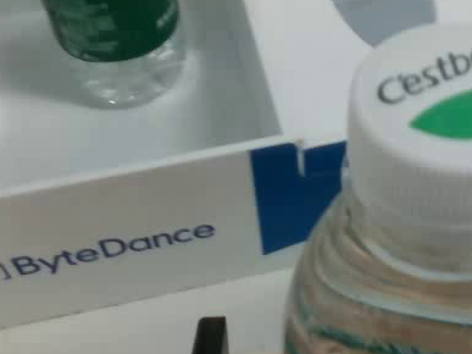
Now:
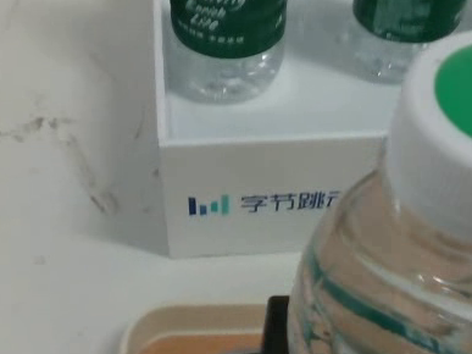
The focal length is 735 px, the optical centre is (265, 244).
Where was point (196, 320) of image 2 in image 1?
out of view
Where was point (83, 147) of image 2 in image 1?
out of view
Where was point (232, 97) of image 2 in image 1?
out of view
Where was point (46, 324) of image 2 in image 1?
out of view
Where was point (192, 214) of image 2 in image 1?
out of view
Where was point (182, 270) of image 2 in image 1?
out of view
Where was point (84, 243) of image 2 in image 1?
out of view
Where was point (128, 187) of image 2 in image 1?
out of view
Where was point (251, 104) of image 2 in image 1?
out of view
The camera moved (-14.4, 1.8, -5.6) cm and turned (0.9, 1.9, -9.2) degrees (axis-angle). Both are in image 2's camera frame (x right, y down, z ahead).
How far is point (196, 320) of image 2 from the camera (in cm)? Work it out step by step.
Match in image 1: out of view, so can't triangulate
Depth ≈ 31.8 cm
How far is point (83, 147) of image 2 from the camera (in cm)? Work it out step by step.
Match in image 1: out of view, so can't triangulate
Depth ≈ 38.7 cm
